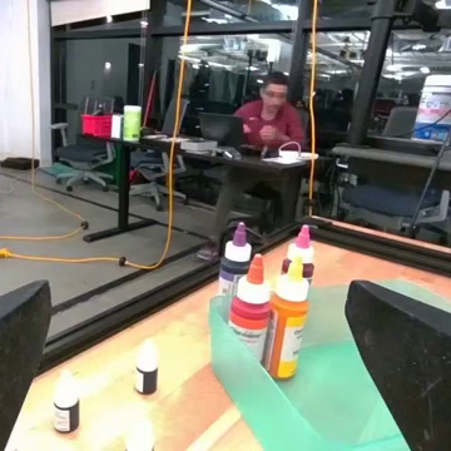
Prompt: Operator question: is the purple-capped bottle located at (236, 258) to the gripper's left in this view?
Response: no

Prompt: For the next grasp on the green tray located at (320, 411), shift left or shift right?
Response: right

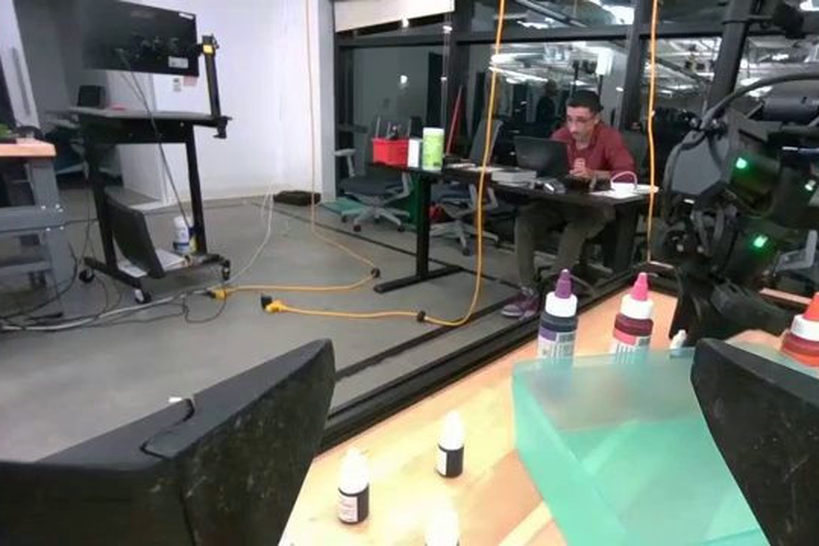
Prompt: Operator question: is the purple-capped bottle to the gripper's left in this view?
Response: no

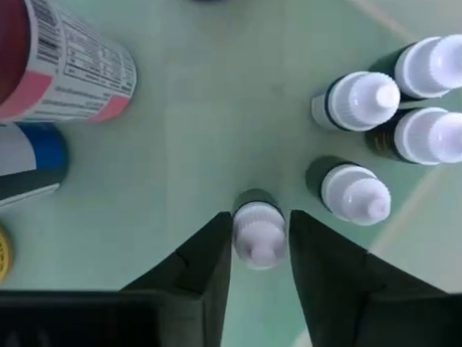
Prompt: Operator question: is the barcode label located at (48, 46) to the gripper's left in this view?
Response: yes

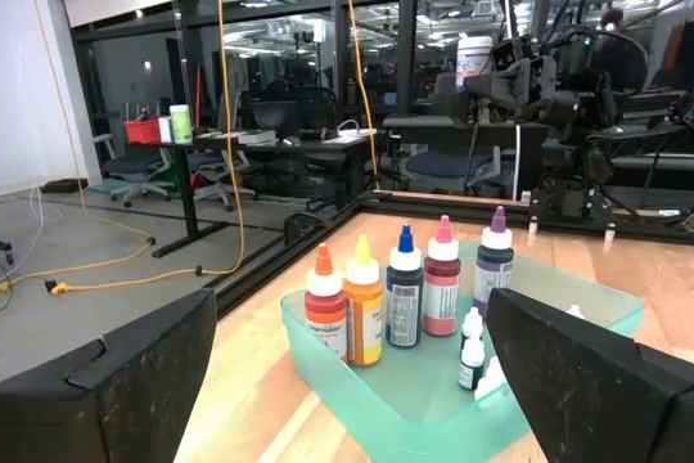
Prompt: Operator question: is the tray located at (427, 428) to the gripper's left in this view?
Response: no

